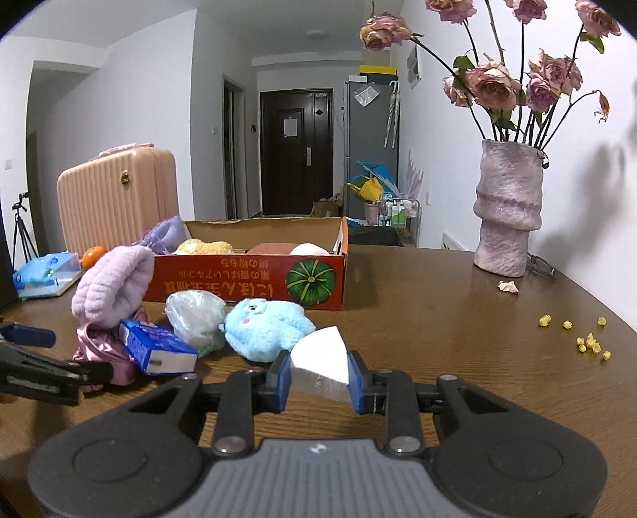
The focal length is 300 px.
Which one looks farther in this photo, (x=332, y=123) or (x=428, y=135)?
(x=332, y=123)

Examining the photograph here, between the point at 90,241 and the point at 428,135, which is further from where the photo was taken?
the point at 428,135

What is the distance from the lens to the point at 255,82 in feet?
12.62

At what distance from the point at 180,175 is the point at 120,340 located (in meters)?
2.79

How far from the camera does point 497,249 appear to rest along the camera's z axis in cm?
45.9

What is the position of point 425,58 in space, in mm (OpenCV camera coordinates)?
(688, -1483, 1403)

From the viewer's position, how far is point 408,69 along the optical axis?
1925 mm

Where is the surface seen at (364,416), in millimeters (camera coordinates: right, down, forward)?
(33, 97, 207)

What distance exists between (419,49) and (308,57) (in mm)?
2798

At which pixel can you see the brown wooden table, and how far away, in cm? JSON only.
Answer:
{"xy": [458, 339], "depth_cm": 29.7}

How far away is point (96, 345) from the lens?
7.83 inches

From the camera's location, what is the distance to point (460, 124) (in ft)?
3.55

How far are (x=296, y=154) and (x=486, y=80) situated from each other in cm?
459.4

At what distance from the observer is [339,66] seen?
368.8cm

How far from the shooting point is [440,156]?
1.44 metres

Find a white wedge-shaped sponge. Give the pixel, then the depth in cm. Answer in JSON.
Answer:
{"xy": [321, 365], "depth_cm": 13.5}

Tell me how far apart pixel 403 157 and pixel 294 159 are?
2.46 m

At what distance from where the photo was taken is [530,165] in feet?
1.21

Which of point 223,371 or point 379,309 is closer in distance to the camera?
point 223,371
